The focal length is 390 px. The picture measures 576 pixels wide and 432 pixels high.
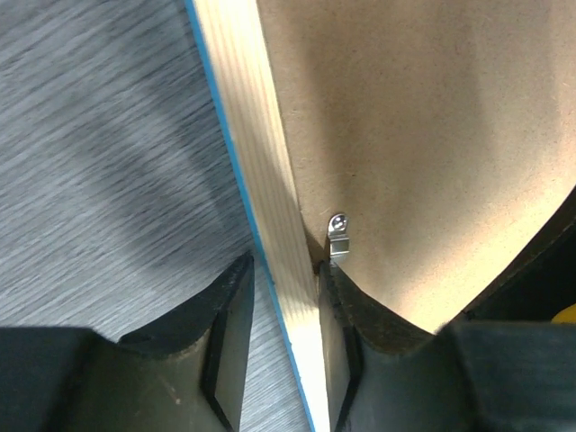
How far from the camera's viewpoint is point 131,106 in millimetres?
113

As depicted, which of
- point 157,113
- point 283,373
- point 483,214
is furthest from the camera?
point 283,373

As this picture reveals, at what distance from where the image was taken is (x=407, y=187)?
0.146 metres

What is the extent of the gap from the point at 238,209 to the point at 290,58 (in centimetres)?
5.3

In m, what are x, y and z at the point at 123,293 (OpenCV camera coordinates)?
(-0.059, 0.028, 0.140)

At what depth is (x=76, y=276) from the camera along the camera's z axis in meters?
0.131

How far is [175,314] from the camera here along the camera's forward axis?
0.089 meters

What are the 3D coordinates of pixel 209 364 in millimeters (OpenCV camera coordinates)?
(-13, 25, 66)

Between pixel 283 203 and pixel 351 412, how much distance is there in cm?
8.0

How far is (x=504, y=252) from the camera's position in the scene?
175mm

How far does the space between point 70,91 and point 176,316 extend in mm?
69

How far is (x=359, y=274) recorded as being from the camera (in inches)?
6.26

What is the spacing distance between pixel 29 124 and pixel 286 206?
0.258ft

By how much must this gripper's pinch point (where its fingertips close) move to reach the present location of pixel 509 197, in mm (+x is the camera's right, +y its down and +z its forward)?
(94, -26, 12)

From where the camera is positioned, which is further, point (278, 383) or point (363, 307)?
point (278, 383)

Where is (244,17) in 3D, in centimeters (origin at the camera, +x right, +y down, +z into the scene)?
(-1.2, -5.4, 10.6)

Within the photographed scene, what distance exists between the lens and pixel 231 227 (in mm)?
141

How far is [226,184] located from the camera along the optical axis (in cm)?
13.3

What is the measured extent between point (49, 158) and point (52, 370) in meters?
0.099

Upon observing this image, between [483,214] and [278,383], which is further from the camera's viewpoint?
[278,383]

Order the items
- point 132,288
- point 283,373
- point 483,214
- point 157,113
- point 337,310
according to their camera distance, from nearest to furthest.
point 337,310 → point 157,113 → point 132,288 → point 483,214 → point 283,373

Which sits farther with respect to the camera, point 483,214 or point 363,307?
point 483,214

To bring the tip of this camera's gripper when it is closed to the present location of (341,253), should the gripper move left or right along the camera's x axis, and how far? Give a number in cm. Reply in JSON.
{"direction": "right", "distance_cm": 2.2}

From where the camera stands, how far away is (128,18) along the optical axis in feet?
0.336

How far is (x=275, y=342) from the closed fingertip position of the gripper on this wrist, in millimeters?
46

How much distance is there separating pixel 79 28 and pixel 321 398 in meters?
0.179

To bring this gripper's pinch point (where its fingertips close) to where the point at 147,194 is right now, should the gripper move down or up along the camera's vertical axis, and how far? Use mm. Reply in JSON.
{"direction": "up", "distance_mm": 26}
